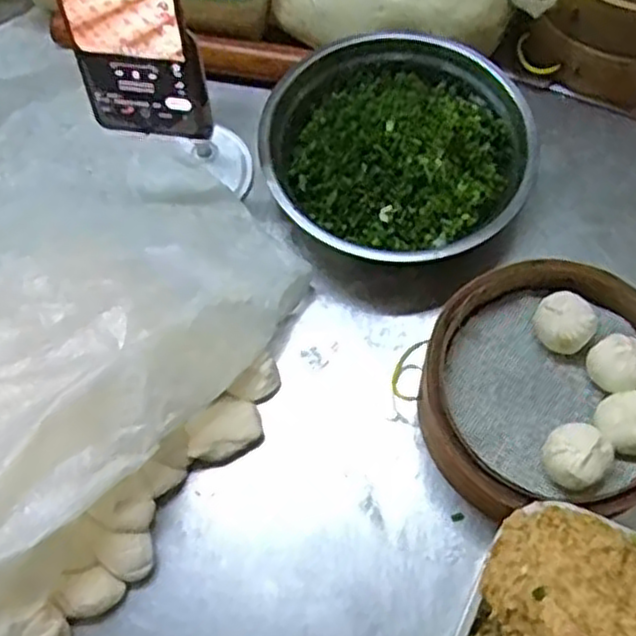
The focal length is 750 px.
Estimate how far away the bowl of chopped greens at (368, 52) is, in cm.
59.9
